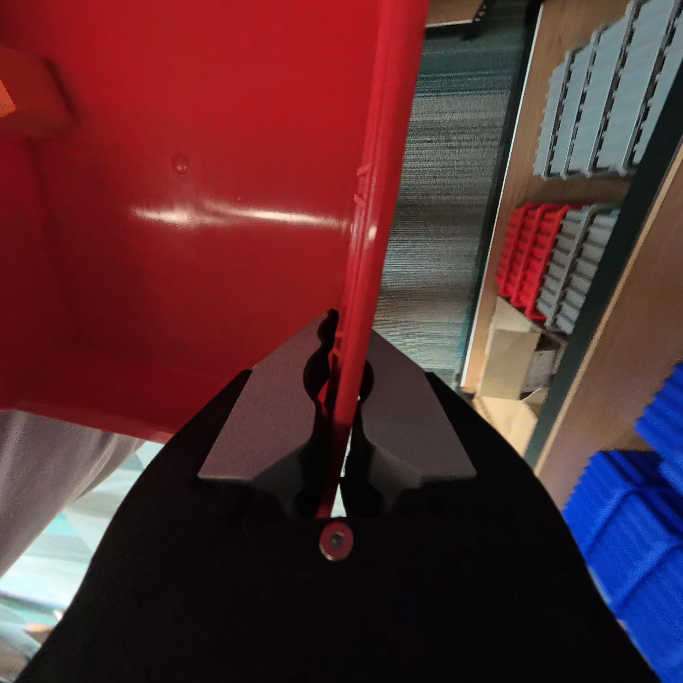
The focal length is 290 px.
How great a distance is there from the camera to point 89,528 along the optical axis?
209.9 cm

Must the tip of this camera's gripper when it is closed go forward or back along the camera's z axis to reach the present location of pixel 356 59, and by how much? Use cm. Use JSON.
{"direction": "back", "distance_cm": 3.0}

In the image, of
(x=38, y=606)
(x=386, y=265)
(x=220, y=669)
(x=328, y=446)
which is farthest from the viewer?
(x=38, y=606)

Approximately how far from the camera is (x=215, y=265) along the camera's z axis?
17.0 centimetres

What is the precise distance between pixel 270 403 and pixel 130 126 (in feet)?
0.547

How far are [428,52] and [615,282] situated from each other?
84.3 cm

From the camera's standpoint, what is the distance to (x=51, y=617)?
2.685 meters

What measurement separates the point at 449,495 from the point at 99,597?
2.55 inches

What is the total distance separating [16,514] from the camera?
0.654 feet

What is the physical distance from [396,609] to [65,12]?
0.821 ft

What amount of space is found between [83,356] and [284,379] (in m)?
0.191

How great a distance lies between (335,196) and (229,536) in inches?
5.74

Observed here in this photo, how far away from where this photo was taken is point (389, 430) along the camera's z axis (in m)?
0.075

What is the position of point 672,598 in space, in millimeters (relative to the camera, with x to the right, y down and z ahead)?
(519, 404, 450)

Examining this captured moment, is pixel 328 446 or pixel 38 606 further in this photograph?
pixel 38 606

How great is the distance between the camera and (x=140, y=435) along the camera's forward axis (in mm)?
161

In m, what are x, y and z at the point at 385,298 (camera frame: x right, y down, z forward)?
(0.183, -0.175, 1.181)

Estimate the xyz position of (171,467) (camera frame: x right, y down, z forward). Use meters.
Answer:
(-0.040, 0.029, 0.067)

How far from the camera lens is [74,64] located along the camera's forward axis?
13.9cm

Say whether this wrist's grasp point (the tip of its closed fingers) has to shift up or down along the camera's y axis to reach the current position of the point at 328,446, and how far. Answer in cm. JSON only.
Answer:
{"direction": "down", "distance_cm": 4.7}

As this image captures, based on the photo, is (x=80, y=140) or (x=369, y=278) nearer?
(x=369, y=278)

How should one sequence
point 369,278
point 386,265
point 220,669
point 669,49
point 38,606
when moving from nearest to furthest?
point 220,669
point 369,278
point 669,49
point 386,265
point 38,606

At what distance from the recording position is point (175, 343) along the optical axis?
19.4 cm

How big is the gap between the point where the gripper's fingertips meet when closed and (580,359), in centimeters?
58.8

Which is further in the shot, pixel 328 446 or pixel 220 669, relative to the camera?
pixel 328 446

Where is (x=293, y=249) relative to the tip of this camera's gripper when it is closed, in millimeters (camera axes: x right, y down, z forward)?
(-25, -38, 7)

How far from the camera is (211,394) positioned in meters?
0.186
